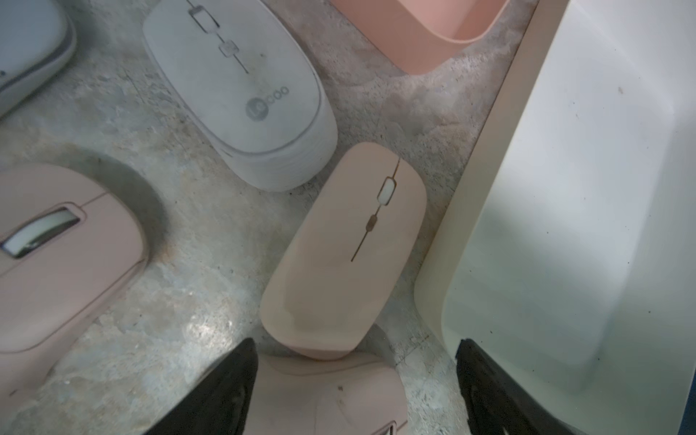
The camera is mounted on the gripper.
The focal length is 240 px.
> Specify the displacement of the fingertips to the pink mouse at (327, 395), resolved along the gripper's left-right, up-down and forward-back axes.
1.2 centimetres left, then 3.1 centimetres down, then 0.3 centimetres forward
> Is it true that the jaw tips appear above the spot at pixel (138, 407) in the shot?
yes
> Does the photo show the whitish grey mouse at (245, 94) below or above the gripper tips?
above
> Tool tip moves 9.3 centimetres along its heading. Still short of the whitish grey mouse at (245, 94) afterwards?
no
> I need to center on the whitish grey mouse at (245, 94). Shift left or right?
left
